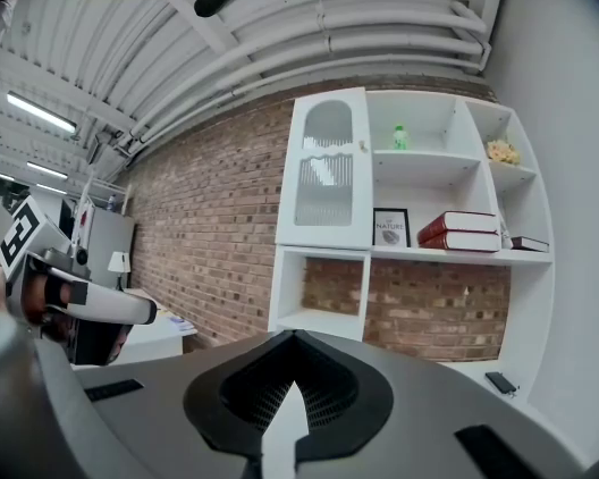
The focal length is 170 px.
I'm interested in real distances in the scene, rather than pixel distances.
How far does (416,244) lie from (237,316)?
3.245 feet

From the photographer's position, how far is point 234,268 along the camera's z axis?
38.68 inches

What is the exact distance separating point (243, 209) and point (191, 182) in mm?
712

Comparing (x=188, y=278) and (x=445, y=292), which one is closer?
(x=445, y=292)

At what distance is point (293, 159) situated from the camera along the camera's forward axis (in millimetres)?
589

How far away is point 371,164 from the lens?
1.597ft

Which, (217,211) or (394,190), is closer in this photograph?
(394,190)

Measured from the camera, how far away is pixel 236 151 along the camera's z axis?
1163 mm

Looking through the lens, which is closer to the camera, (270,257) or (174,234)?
(270,257)

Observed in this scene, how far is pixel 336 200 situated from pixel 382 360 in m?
0.486

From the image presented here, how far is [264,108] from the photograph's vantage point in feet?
3.827

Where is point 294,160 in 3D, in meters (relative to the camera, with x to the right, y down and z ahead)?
(-0.018, -0.283, 0.586)

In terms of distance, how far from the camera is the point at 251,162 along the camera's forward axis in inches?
42.70

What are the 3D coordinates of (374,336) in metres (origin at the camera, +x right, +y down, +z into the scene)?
(0.334, 0.427, 0.660)

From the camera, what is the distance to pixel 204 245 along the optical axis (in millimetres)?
1104

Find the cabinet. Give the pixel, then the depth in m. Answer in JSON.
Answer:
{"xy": [415, 252], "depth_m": 0.427}

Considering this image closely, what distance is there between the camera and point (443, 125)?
22.60 inches

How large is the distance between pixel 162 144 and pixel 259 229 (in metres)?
2.172
